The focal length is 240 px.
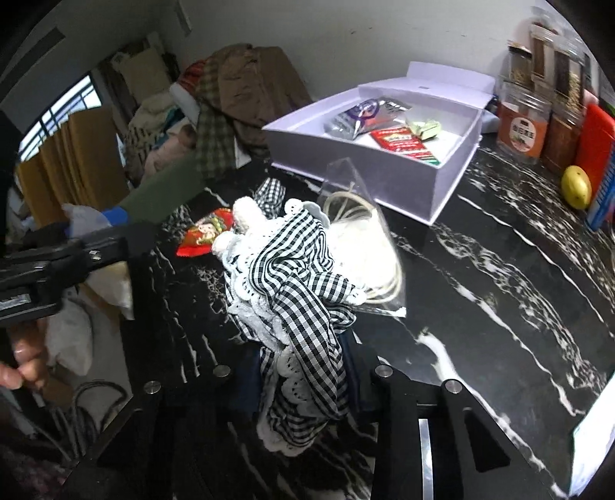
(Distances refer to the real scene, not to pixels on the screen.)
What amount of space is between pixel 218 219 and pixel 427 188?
7.18 inches

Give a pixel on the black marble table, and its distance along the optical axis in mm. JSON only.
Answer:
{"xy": [481, 292], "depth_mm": 138}

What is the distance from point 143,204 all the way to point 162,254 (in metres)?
0.815

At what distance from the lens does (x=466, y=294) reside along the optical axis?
0.141m

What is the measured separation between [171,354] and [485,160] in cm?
42.4

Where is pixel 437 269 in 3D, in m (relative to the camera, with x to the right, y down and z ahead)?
(0.101, 0.005, 0.159)

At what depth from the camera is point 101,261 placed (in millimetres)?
82

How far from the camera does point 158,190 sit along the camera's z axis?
0.841 meters

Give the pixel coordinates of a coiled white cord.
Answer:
(365, 231)

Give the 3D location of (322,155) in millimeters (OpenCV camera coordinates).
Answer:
(19, -110, 227)

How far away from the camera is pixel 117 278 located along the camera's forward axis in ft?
0.355

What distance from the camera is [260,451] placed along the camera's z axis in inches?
4.32

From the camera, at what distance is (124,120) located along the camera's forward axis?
1.947 metres

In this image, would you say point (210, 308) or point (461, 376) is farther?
point (210, 308)

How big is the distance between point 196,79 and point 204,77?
4.0cm

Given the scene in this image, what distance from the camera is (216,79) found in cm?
56.2

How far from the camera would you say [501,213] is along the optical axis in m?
0.174

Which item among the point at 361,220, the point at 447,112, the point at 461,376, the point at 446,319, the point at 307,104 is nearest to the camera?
the point at 461,376

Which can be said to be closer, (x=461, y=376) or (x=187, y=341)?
(x=461, y=376)
